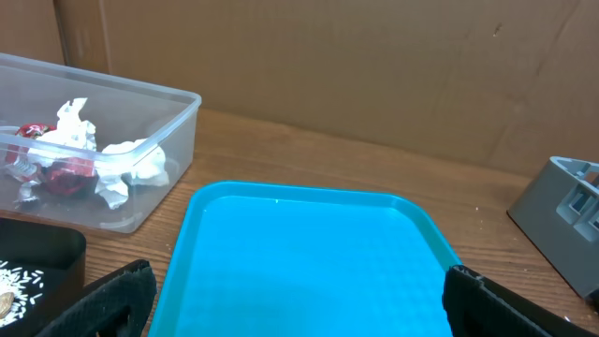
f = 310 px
Looking through the camera, point (x=17, y=218) is about 11.6in away.
The camera is separated from point (x=21, y=111) by 17.0in.
Ranking point (x=25, y=108) and point (x=36, y=213) by depth, the farther comes out as point (x=25, y=108).
In this photo, of point (x=124, y=139) and point (x=259, y=262), the one closer to the camera is point (x=259, y=262).
From the lens, point (x=556, y=229) is about 15.4in away.
